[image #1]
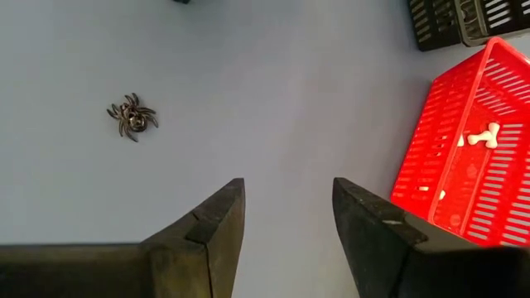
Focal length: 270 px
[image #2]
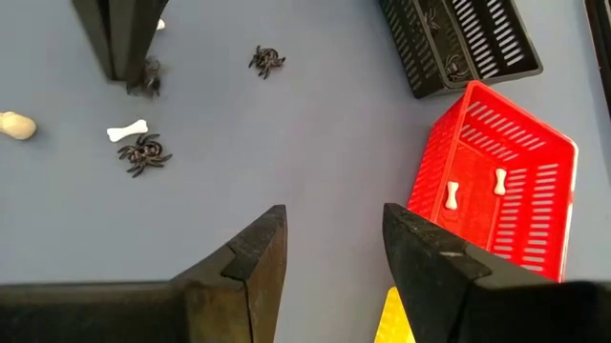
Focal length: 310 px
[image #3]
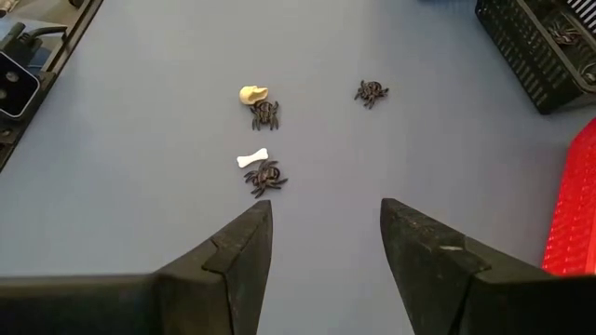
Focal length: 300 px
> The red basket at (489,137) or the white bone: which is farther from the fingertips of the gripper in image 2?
red basket
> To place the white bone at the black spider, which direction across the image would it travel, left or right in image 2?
right
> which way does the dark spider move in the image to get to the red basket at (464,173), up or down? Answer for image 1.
down
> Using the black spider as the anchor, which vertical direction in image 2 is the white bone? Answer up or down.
down
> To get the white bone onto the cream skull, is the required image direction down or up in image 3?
up
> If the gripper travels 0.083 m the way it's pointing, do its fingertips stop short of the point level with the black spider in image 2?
yes
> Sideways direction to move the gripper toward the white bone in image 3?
left
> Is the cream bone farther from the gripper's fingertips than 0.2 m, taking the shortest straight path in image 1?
yes
